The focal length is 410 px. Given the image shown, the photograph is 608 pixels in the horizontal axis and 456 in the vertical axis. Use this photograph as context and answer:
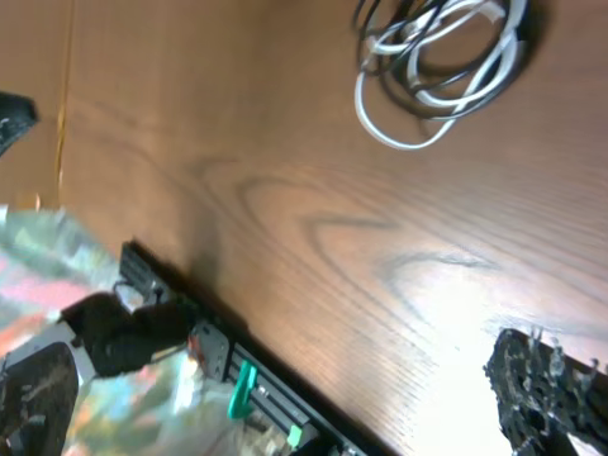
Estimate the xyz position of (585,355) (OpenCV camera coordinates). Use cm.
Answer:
(18.7, 8.5, 28.6)

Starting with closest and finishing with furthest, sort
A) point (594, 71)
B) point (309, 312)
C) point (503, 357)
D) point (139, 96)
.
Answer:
point (503, 357), point (594, 71), point (309, 312), point (139, 96)

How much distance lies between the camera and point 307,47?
41.4 centimetres

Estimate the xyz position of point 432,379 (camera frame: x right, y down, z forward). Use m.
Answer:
(0.108, 0.128, 0.357)

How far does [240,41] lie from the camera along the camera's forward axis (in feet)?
1.557

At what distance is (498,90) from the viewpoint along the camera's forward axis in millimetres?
305

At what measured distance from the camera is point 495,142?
31.0 cm

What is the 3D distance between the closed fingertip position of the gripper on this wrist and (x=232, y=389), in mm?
453

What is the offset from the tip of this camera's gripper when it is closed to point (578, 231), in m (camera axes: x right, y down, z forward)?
(0.187, -0.032, 0.188)

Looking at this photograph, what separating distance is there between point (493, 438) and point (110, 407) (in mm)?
1283

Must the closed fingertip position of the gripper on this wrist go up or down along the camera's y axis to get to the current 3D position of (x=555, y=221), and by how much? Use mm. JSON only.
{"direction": "up", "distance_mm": 39}

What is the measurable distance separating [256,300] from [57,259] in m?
0.722

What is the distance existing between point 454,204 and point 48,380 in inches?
12.18

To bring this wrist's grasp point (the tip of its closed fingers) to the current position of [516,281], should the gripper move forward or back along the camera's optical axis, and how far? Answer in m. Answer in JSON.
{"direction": "forward", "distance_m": 0.215}

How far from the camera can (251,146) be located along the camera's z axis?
0.477 meters

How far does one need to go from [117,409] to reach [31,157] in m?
0.877

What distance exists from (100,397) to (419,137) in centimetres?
128.6

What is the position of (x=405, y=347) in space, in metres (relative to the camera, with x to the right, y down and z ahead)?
(0.089, 0.106, 0.370)

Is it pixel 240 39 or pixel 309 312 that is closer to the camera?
pixel 309 312

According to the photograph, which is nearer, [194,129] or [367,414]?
[367,414]

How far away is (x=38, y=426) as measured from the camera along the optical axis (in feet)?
0.261

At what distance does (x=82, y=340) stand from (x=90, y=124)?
1.602 ft

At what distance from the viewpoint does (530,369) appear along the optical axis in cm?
8.3

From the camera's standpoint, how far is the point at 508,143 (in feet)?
1.002

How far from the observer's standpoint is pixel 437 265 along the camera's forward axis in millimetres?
346

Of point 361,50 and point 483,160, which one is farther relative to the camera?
point 361,50

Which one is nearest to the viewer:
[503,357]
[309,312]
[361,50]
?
[503,357]
